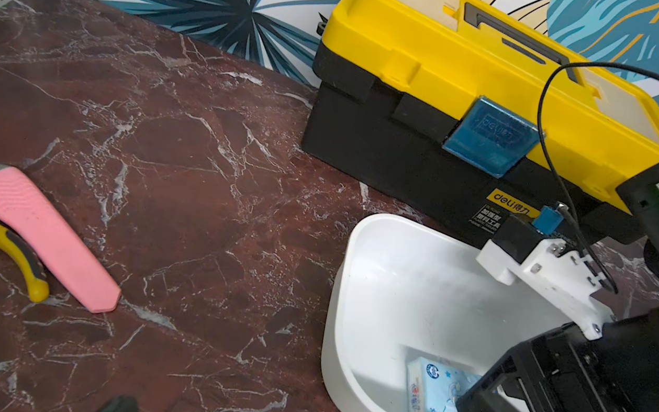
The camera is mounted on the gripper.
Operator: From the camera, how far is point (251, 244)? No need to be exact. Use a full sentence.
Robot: Seen from the camera, point (251, 244) lies at a depth of 0.33 meters.
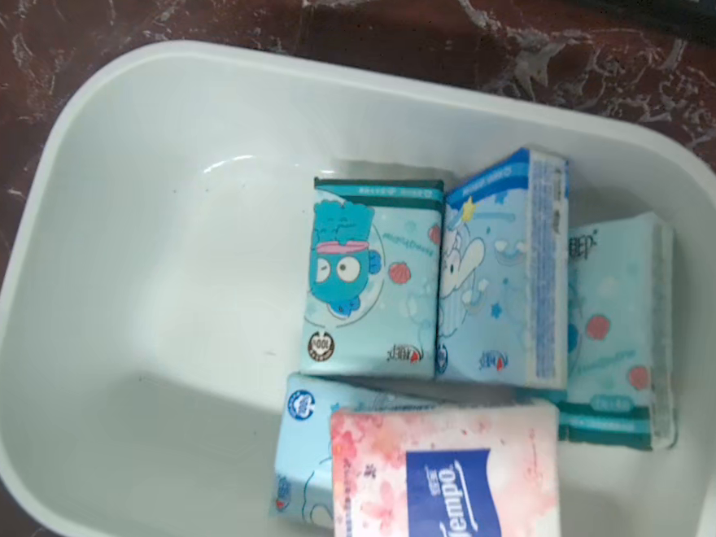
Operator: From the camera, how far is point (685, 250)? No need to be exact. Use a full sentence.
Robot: Seen from the camera, point (685, 250) lies at a depth of 0.17 meters.
